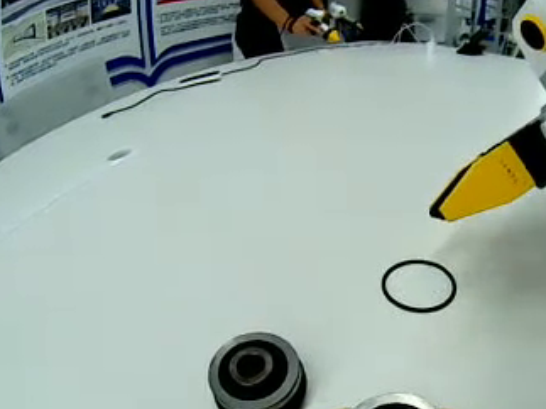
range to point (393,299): 18.2 cm
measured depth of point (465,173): 15.8 cm
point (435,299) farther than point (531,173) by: 3.5 cm
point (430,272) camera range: 19.5 cm
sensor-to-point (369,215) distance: 25.9 cm
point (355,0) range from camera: 275.4 cm
